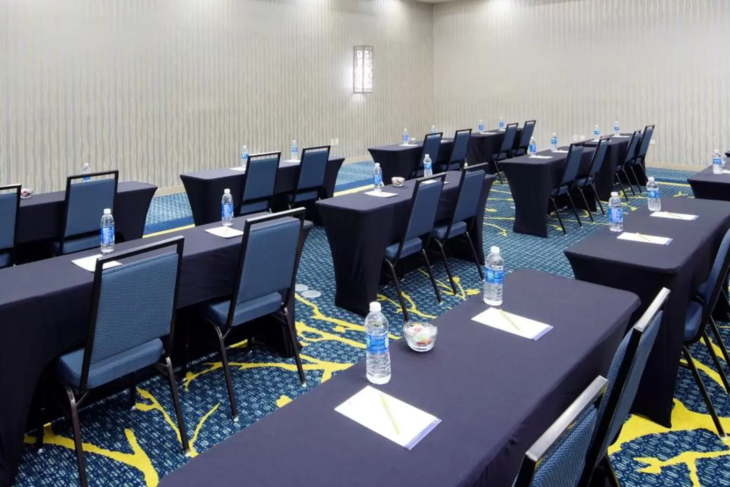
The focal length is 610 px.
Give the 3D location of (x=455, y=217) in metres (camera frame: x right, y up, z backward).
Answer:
(0.73, 0.21, -5.21)

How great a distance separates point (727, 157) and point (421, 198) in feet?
18.0

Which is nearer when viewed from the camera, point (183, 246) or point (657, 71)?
point (183, 246)

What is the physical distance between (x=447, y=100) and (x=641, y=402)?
12.6 metres

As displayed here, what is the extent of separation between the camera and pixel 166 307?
265 centimetres

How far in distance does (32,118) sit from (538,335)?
24.1 ft

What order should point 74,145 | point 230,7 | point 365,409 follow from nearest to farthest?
point 365,409
point 74,145
point 230,7

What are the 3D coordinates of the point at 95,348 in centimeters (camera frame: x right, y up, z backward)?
(-110, -43, -237)

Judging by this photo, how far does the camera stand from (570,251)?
3376 millimetres

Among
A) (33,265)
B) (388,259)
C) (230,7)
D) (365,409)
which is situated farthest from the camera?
(230,7)

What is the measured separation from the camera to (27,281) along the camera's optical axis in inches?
102

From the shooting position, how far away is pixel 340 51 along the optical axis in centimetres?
1242

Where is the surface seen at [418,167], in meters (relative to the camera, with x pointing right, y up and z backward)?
(0.73, 1.08, -8.91)

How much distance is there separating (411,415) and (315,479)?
1.27 feet

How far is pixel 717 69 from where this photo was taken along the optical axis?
11.7 metres

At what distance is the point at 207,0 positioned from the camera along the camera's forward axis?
9.57 m

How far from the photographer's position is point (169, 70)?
9048mm

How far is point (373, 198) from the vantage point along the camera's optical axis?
465 centimetres

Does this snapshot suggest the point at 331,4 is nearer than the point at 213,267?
No

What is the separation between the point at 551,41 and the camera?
530 inches

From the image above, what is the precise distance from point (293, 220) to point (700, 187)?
4.20m

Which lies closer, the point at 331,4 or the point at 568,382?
the point at 568,382

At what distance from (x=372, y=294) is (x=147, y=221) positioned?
13.8 feet
